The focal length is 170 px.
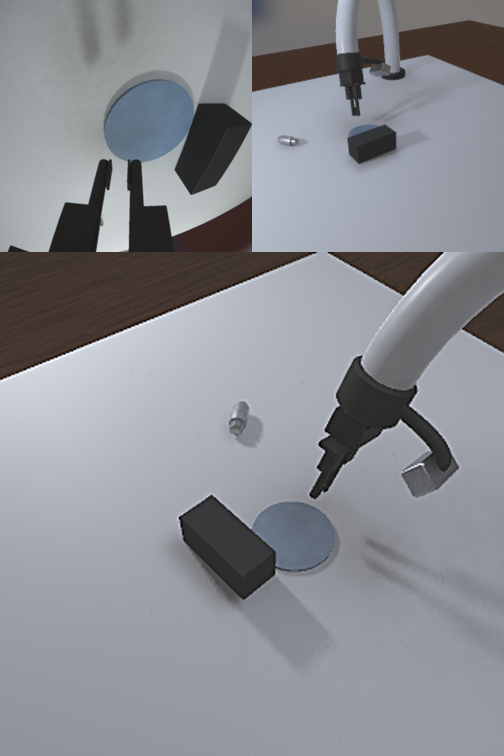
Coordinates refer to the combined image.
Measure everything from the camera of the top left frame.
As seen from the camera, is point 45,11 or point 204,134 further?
point 204,134

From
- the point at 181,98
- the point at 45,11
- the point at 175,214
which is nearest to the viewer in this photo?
the point at 45,11

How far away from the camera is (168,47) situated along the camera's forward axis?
0.383 feet

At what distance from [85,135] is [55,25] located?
91mm

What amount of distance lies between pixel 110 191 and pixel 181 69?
0.531ft

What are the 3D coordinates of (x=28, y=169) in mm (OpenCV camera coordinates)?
(-98, 43, 143)

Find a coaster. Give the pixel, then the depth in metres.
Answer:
[148,120], 0.146 metres

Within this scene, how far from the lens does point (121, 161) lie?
173mm

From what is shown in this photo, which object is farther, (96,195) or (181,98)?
(181,98)

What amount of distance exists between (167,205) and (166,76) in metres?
0.243

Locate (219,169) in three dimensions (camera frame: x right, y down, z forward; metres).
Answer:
(0.104, 0.048, 0.161)

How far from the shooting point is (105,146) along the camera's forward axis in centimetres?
15.5

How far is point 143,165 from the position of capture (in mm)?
187

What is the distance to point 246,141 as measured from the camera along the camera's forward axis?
0.245 metres

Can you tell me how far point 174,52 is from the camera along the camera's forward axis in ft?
0.395

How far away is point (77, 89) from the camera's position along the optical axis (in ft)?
0.382

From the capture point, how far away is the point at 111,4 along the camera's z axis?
0.089 metres

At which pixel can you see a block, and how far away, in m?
[210, 146], 0.144 m

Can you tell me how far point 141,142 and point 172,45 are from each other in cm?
9.2
